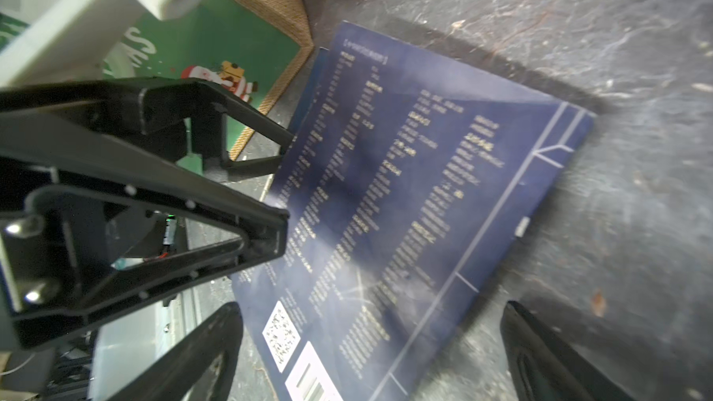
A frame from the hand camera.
Which of the navy book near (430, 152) or the barcode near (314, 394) does not have the other one to its left, from the camera's view? -> the barcode
Picture a shutter sliding up over the image from the bottom. Which gets covered first: the barcode or the navy book? -> the barcode
If the robot clears objects from left to right in the image, which does it pick first, the barcode or the navy book? -> the barcode
